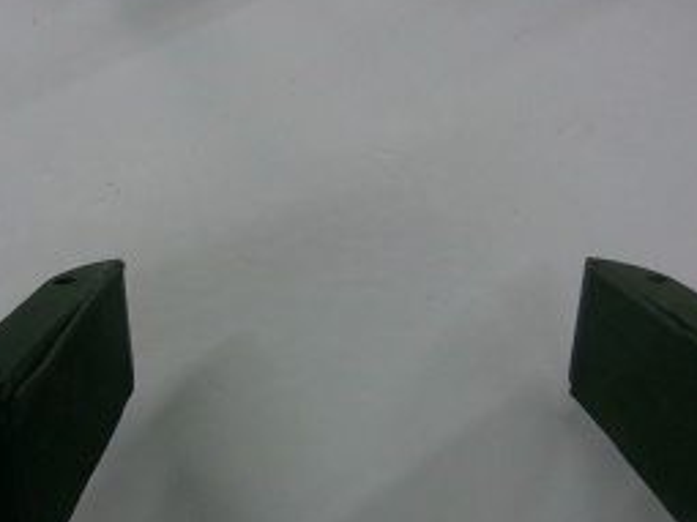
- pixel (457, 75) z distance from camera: 160 mm
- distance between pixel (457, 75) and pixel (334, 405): 96 mm
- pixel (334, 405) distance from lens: 112 mm
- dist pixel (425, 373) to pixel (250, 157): 68 mm
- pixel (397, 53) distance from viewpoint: 166 mm
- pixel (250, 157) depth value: 144 mm
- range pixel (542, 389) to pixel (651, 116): 81 mm
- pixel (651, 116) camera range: 152 mm
